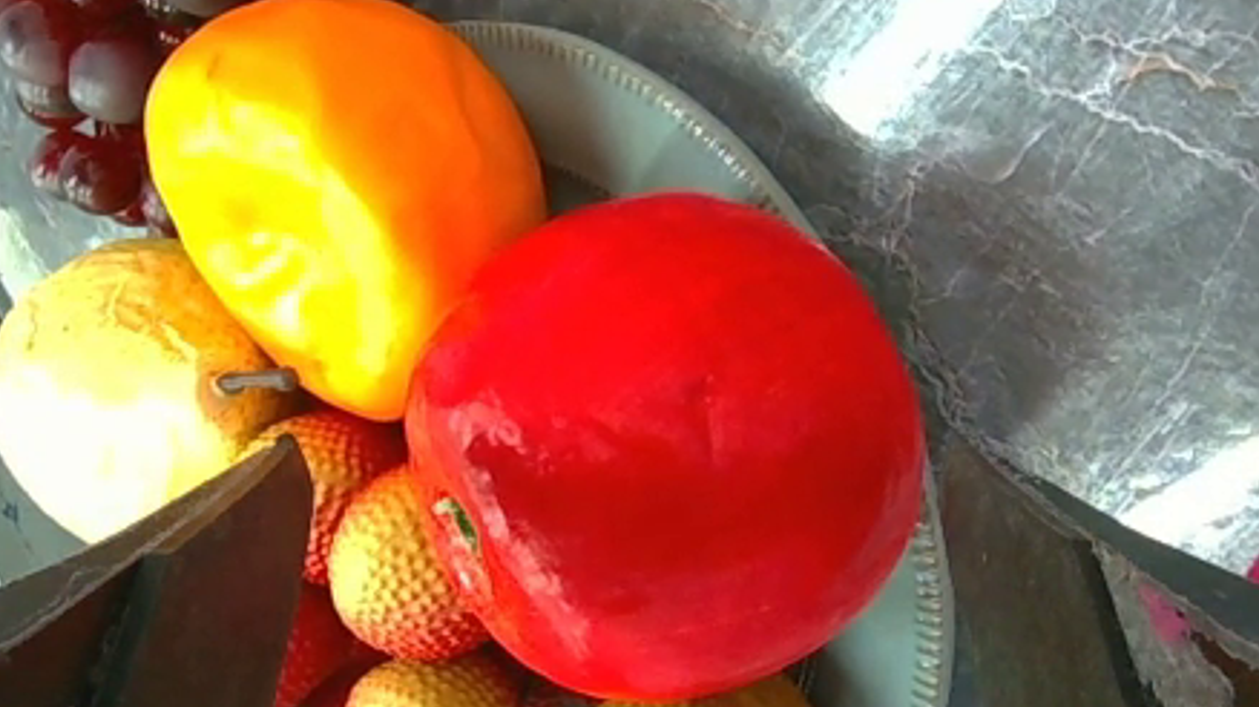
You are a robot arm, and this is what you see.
Prompt: Give me the width of the red apple at 688,406, please. Use cm. Return JSON.
Response: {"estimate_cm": 6.6}

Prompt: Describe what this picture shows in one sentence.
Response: A gripper's dark jaws reach toward a plate of fruit, with a large shiny red fruit, an orange-yellow one, a pale pear-like one with a stem and some bumpy lychee-like ones, beside dark red grapes on a grey marbled surface.

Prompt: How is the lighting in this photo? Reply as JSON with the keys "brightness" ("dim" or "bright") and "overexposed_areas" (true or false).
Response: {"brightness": "bright", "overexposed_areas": true}

